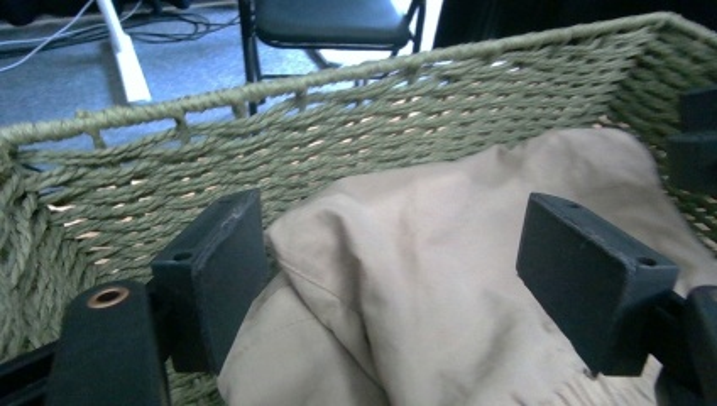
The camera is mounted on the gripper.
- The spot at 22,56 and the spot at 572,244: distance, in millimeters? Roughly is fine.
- 1903 millimetres.
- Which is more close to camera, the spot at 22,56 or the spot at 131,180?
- The spot at 131,180.
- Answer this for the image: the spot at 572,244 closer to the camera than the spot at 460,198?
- Yes.
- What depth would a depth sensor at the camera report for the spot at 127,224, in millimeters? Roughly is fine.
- 154 millimetres.
